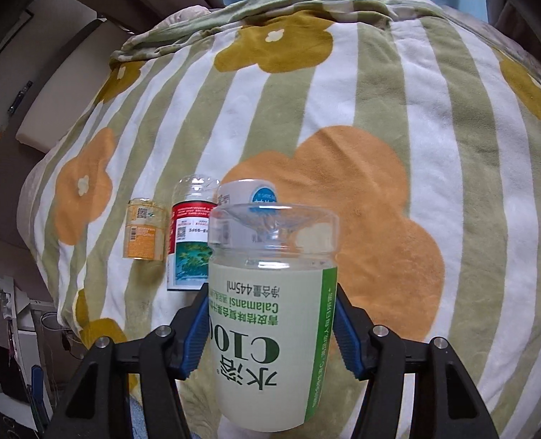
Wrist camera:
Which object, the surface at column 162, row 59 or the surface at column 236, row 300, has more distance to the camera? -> the surface at column 162, row 59
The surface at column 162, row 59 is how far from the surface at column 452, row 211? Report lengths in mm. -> 741 mm
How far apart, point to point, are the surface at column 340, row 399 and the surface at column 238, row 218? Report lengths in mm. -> 204 mm
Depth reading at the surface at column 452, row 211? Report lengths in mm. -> 172 mm
